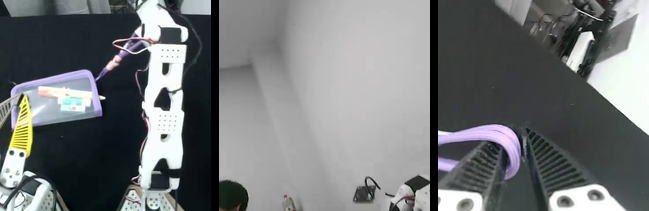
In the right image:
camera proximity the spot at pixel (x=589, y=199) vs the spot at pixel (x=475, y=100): the spot at pixel (x=589, y=199)
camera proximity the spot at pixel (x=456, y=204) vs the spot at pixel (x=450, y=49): the spot at pixel (x=456, y=204)
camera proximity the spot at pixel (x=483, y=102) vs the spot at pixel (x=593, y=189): the spot at pixel (x=593, y=189)
